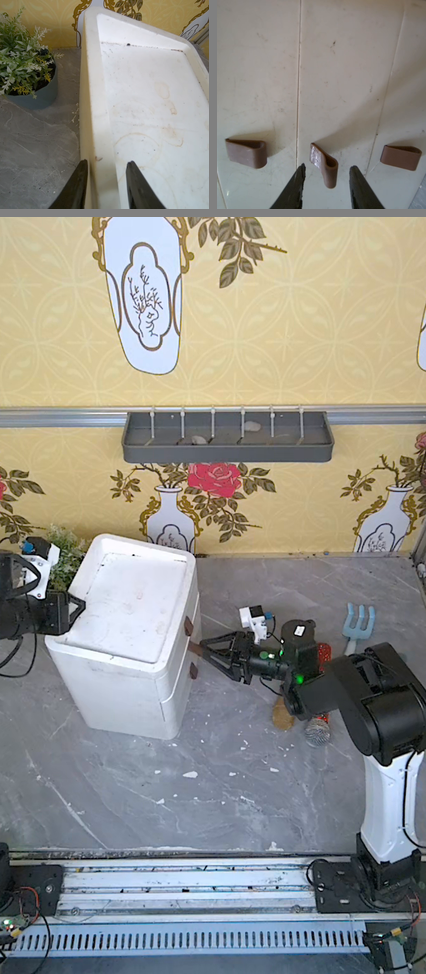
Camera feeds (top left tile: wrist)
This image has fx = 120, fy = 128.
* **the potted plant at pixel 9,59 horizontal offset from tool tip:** Left: 15 centimetres.
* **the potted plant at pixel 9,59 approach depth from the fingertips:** 13 centimetres.
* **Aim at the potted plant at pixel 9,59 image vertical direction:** Up.
